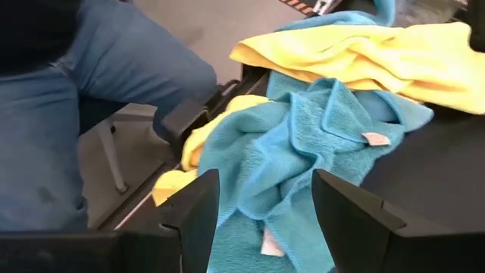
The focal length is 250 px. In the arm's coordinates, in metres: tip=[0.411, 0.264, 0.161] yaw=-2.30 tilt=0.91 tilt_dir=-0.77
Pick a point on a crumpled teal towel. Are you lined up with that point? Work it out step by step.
Crumpled teal towel: pixel (304, 144)
Going straight down, the gripper lands at: (248, 230)
Offset right in the image ≈ 0.049 m
Offset up in the image ≈ 0.072 m
Image right, in the arm's axes = (cos(yaw), sin(yaw)) = (cos(-2.30), sin(-2.30)) = (-0.666, -0.746)
Image up, in the arm's axes = (-sin(yaw), cos(yaw)) = (0.746, -0.666)
Move = offset right * image right + offset up * image up = 0.049 * (-0.666, -0.746) + 0.072 * (0.746, -0.666) = (0.021, -0.085) m
Goal = tip + move = (0.411, 0.264) + (0.021, -0.085) = (0.432, 0.179) m
Distance to move = sqrt(0.021^2 + (-0.085)^2) = 0.088 m
Lined up (within 0.02 m)? 0.088 >= 0.02, so no
